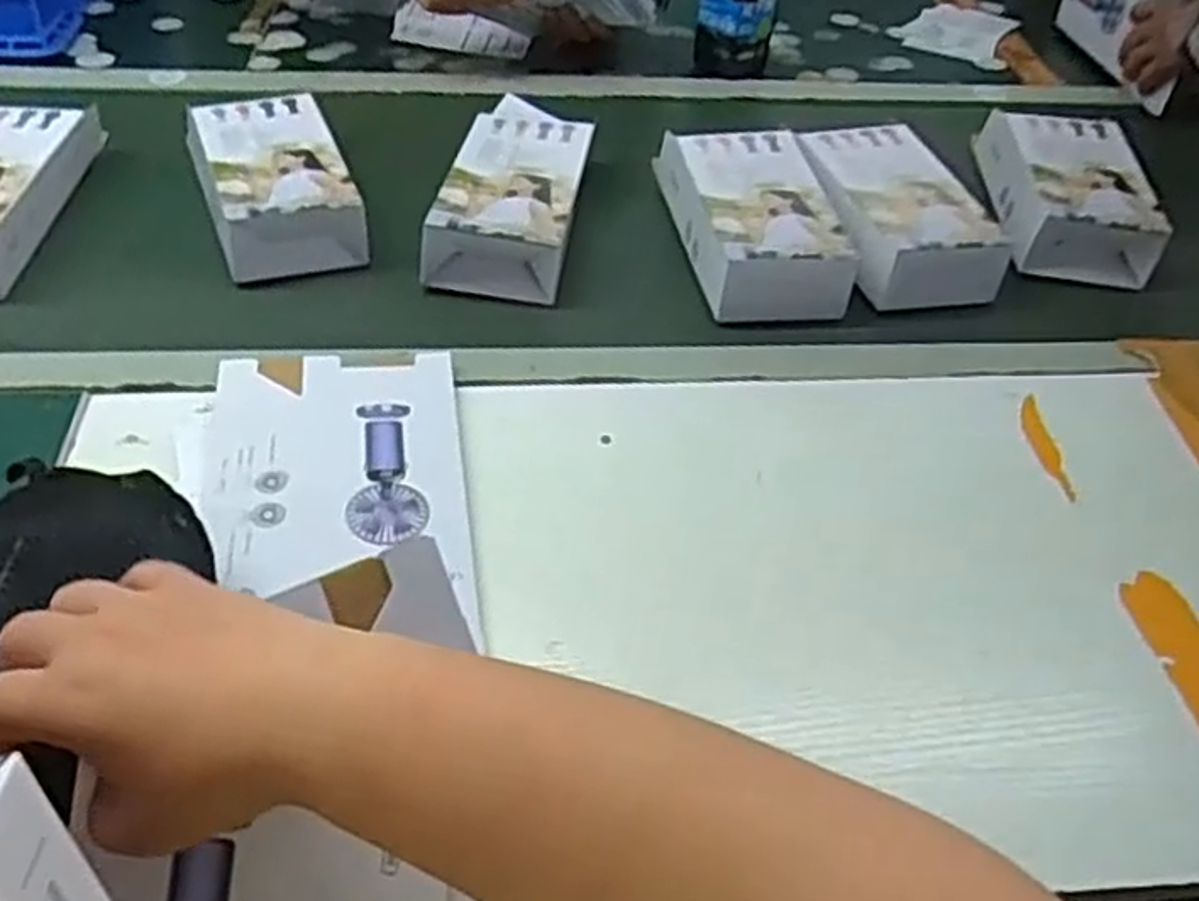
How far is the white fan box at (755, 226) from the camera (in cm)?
81.1
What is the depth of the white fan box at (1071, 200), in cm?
83.7
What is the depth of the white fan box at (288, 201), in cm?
82.4
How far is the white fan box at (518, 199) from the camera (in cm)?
82.3
